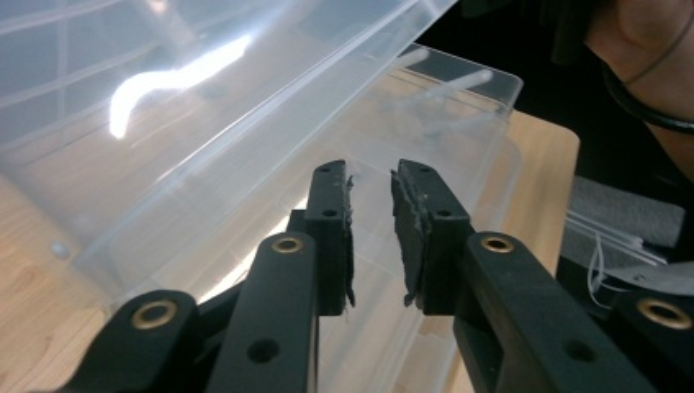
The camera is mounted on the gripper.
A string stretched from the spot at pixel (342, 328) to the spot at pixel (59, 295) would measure 248 millimeters.
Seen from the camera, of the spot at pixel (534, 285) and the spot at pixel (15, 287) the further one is the spot at pixel (15, 287).
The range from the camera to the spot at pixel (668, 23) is 266 millimeters.
